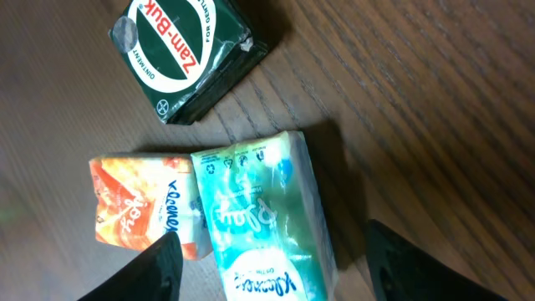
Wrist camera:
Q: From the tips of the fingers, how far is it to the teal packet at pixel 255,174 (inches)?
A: The gap is 1.2 inches.
